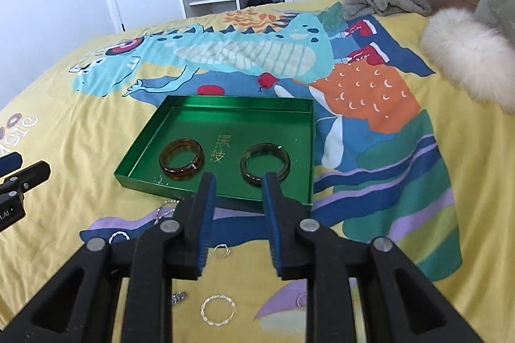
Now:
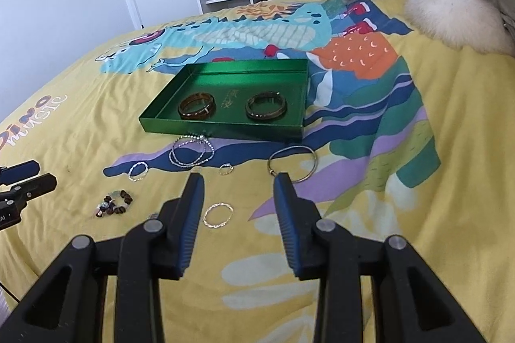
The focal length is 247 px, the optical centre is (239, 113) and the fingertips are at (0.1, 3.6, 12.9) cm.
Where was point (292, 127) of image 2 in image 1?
[299, 201]
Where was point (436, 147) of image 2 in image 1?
[460, 243]
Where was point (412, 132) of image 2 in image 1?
[437, 219]
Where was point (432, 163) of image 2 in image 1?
[454, 261]
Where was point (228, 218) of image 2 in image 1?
[231, 315]
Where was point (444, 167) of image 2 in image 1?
[466, 272]
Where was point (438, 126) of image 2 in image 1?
[465, 216]
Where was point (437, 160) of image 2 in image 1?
[459, 258]
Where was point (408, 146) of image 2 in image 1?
[432, 235]
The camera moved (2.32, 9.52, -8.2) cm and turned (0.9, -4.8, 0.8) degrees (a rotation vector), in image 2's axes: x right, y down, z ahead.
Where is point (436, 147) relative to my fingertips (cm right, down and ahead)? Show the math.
In image 1: (460, 243)
Lens distortion: too large to triangulate
Estimated depth: about 20.7 cm
Right of the camera: about 21.9 cm
Down from the camera: about 3.8 cm
From the fingertips = (right, down, depth) - fingertips = (21.9, 3.8, 20.7) - (0.1, 3.6, 12.9) = (21.8, 0.2, 7.8) cm
Would the fingertips close on that exact spot? no
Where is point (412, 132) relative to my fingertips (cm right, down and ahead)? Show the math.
In image 1: (437, 219)
Lens distortion: too large to triangulate
Estimated depth: about 25.0 cm
Right of the camera: about 21.5 cm
Down from the camera: about 2.4 cm
From the fingertips = (right, down, depth) - fingertips = (21.5, 2.4, 25.0) - (0.1, 3.6, 12.9) = (21.4, -1.2, 12.1) cm
Would the fingertips close on that exact spot? no
